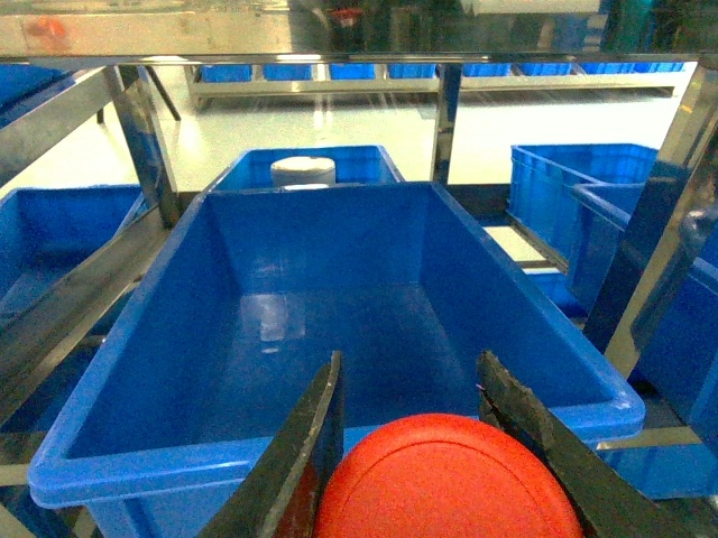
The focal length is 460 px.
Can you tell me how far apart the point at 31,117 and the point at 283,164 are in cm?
45.3

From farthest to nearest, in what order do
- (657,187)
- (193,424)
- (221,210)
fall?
(221,210) → (193,424) → (657,187)

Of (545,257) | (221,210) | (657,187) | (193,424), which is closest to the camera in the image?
(657,187)

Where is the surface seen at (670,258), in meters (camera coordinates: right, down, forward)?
(0.236, -0.016, 0.353)

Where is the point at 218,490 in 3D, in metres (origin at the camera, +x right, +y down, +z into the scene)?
(-0.084, 0.119, 0.253)

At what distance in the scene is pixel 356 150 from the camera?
1.06m

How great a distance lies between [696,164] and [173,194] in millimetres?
1005

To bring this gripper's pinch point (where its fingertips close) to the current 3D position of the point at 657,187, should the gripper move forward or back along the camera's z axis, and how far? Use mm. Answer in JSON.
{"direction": "forward", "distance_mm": 244}

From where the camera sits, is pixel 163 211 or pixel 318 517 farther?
pixel 163 211

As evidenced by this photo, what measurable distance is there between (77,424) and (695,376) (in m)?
0.55

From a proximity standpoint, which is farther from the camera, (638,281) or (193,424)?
(193,424)

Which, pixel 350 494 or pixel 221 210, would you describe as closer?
pixel 350 494

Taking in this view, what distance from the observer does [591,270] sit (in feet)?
2.21

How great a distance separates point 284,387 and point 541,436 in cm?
52.0

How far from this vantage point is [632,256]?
1.222 feet

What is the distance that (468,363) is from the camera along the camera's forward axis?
541 millimetres

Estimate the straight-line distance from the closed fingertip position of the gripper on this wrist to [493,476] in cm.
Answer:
3.4

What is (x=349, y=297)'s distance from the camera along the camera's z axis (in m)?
0.72

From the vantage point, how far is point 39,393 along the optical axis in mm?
566

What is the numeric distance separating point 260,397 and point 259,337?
0.12 meters

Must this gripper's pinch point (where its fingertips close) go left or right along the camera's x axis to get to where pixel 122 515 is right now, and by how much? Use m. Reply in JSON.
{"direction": "left", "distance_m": 0.145}

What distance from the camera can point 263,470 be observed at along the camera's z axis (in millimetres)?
66

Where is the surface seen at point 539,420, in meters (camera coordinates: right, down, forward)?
(0.027, 0.022, 0.071)

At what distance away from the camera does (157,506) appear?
0.26m

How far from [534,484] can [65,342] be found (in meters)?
0.74

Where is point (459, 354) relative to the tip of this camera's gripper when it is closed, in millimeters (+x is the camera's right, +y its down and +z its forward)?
(106, 74, 474)

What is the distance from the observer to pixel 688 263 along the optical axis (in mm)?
357
